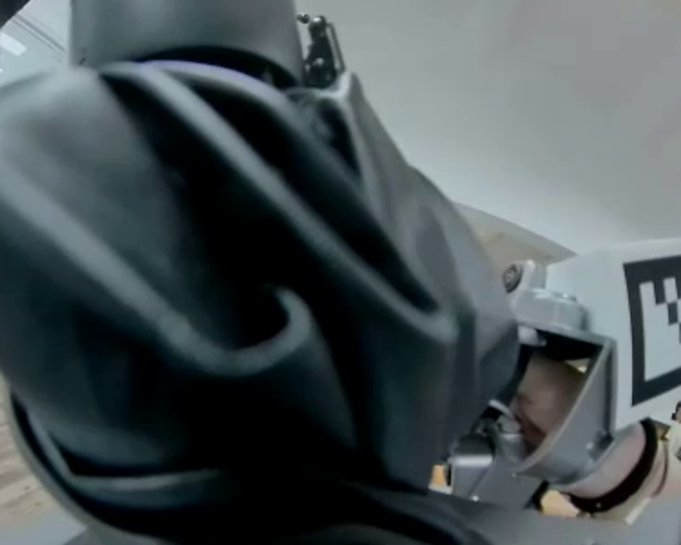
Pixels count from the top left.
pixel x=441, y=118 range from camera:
2.15m
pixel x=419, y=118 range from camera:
2.17m
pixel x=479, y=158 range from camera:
2.14m
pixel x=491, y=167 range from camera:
2.13m
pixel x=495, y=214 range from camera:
2.13m
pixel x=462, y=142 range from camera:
2.14m
